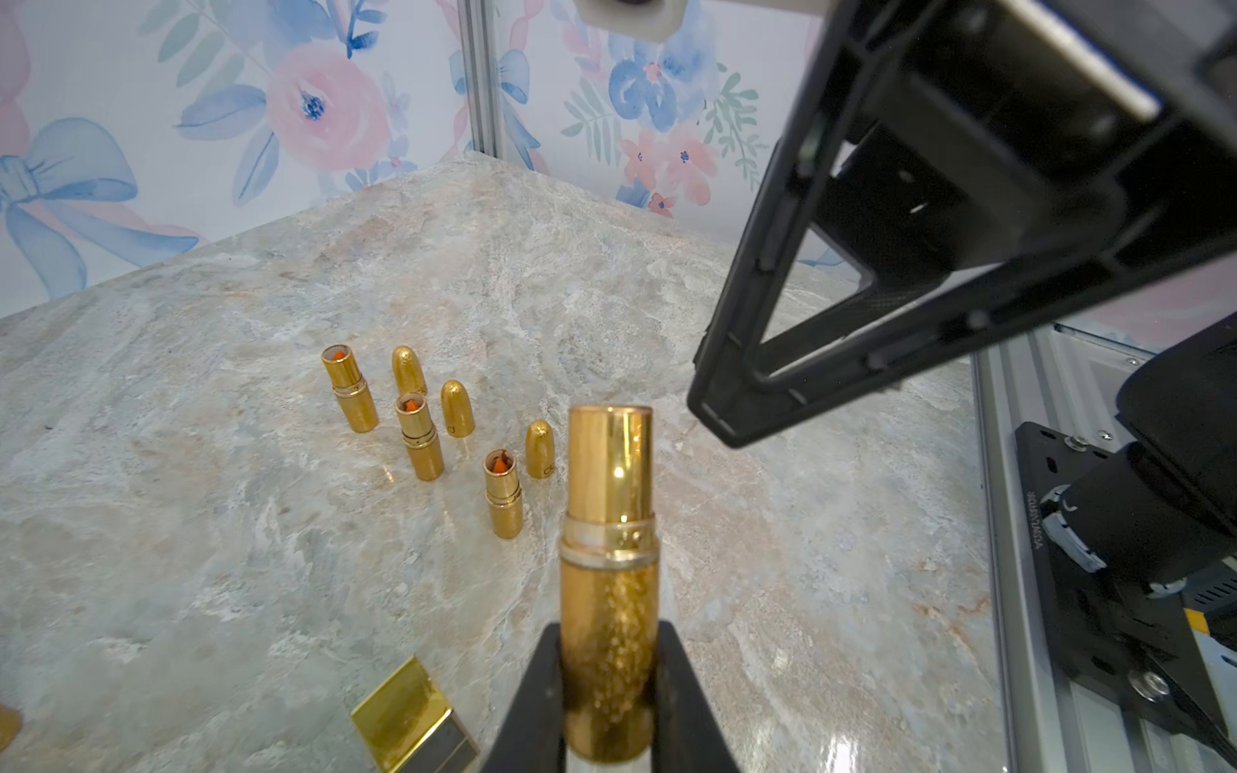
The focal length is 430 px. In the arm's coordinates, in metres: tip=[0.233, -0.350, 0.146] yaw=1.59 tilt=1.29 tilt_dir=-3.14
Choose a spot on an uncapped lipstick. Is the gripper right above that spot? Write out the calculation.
Uncapped lipstick: at (609, 601)
Where the gripper would land: (610, 637)
Offset right in the picture ≈ -0.002 m
Offset up in the picture ≈ -0.004 m
Picture right, in the arm's axes = (cos(yaw), sin(yaw)) = (cos(1.59), sin(1.59)) = (-0.019, 1.000)
Picture up, in the arm's axes = (-sin(yaw), cos(yaw)) = (-1.000, -0.019)
Move = offset right · picture right + offset up · picture up = -0.002 · (-0.019, 1.000) + (-0.004) · (-1.000, -0.019) = (0.004, -0.002) m
Target = tip + move = (0.233, -0.350) + (0.004, -0.002) = (0.237, -0.352) m
Distance to move = √(0.004² + (-0.002)²) = 0.004 m
Lined up (within 0.02 m)? 0.004 < 0.02, so yes
